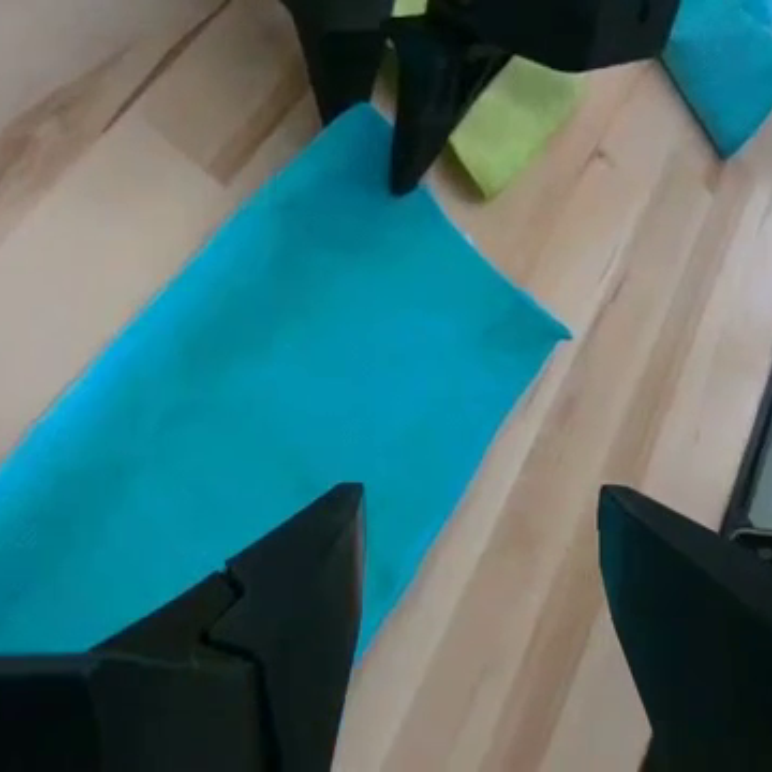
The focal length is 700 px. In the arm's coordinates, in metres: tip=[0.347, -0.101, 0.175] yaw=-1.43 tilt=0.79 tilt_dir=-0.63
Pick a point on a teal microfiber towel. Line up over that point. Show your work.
Teal microfiber towel: at (324, 363)
Spot straight below the gripper: (181, 520)
Gap right in the image ≈ 0.052 m
Gap up in the image ≈ 0.061 m
Image right, in the arm's axes = (cos(yaw), sin(yaw)) = (cos(-1.43), sin(-1.43)) = (0.140, -0.990)
Image up, in the arm's axes = (-sin(yaw), cos(yaw)) = (0.990, 0.140)
Move = gap right · image right + gap up · image up = 0.052 · (0.140, -0.990) + 0.061 · (0.990, 0.140) = (0.068, -0.043) m
New position = tip + move = (0.347, -0.101) + (0.068, -0.043) = (0.415, -0.144) m
Length of the move = √(0.068² + (-0.043)²) = 0.080 m
Lined up before moving (within 0.02 m)? 0.080 ≥ 0.02, so no
